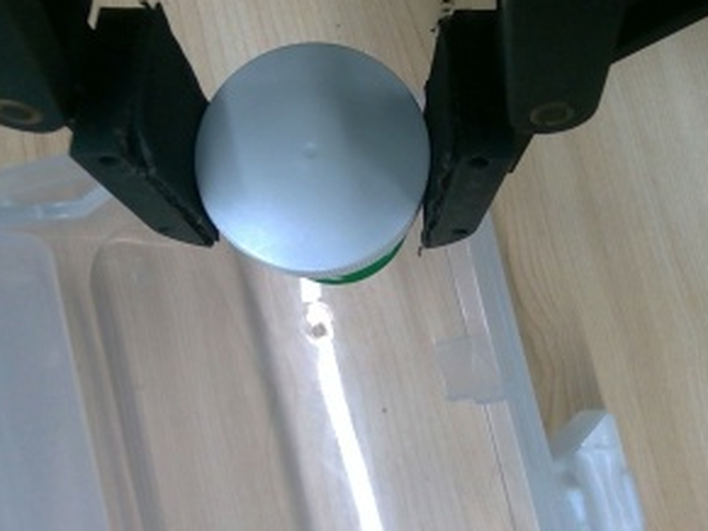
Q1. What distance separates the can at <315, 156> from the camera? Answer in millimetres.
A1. 89 millimeters

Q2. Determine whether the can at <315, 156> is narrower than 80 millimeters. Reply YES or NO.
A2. YES

